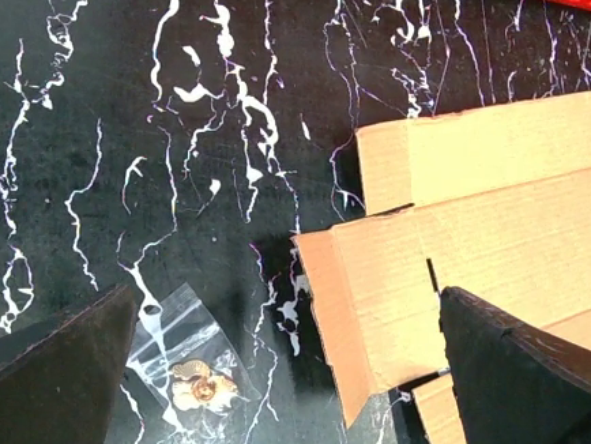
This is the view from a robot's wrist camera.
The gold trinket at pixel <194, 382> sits 23.8 centimeters from the camera.
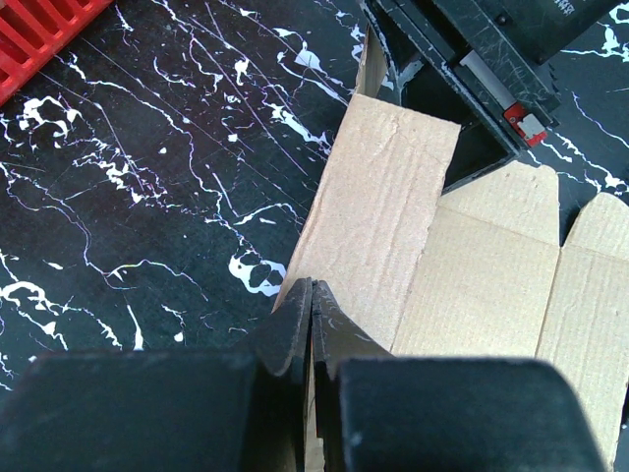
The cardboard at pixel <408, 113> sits 16.9 centimeters from the camera.
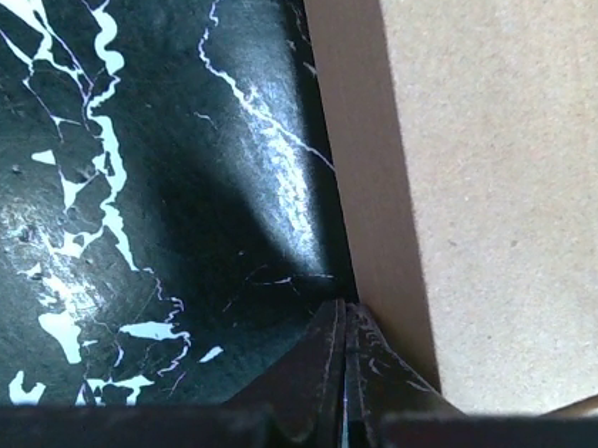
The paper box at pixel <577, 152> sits 10.2 centimeters from the camera.
